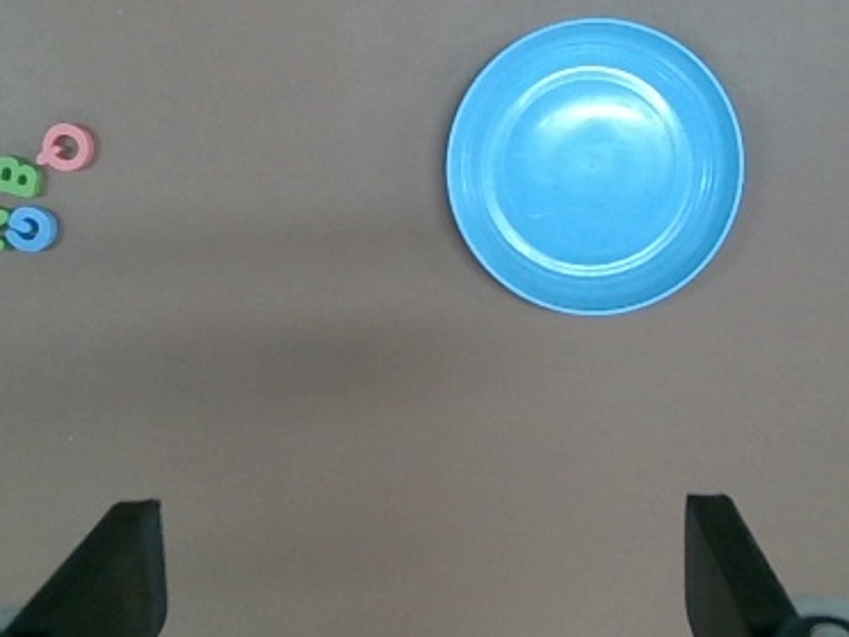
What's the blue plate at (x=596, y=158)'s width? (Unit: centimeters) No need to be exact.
20 cm
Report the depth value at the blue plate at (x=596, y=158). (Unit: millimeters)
609 mm
